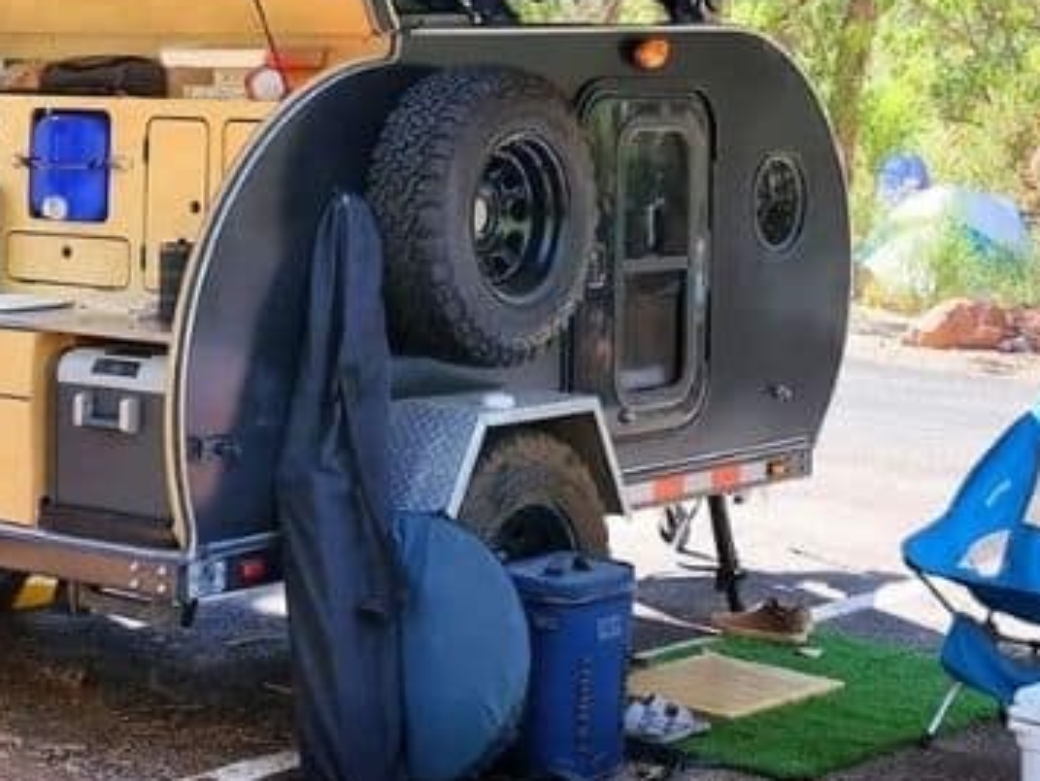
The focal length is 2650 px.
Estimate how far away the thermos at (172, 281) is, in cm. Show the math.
Edge pixels: (179, 238), (160, 322)
Physical size across the view ≈ 23.4 cm
Size in pixels = √((179 - 160)² + (322 - 238)²) = 86 px
Distance from the camera = focal length × physical size / size in pixels = 2650 × 23.4 / 86 = 721.0 cm
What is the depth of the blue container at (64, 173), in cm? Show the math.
Edge pixels: (69, 109), (69, 222)
Physical size across the view ≈ 32.8 cm
Size in pixels = 222 - 109 = 113 px
Distance from the camera = focal length × physical size / size in pixels = 2650 × 32.8 / 113 = 769.2 cm
